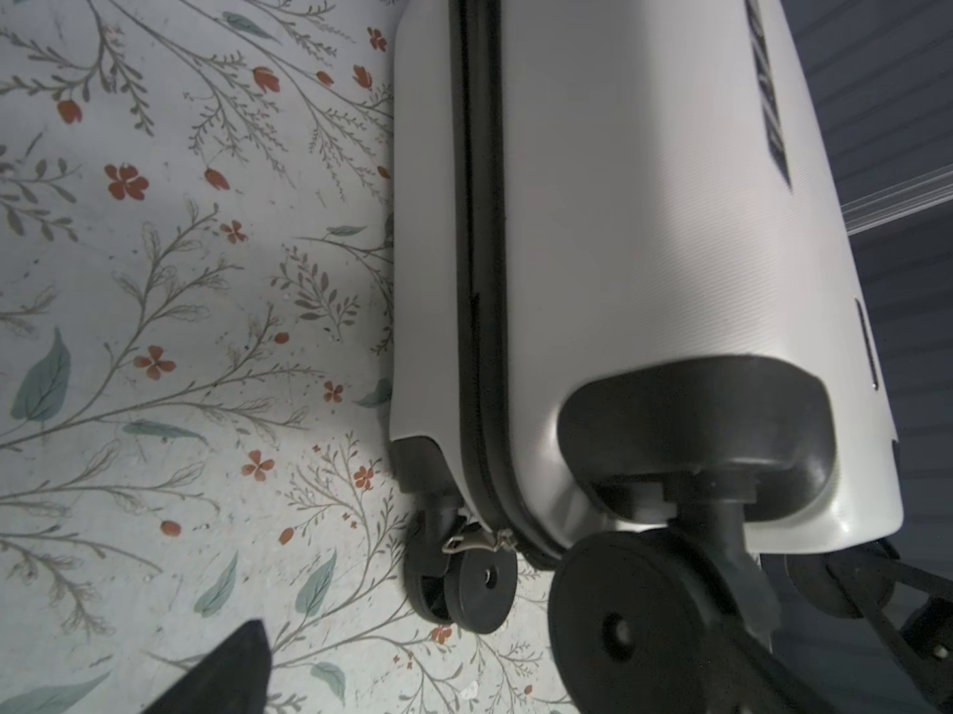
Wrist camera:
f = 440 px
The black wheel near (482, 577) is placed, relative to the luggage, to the left in this shot.
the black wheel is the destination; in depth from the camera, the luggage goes farther
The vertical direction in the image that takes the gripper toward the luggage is up.
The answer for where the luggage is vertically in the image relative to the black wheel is up.
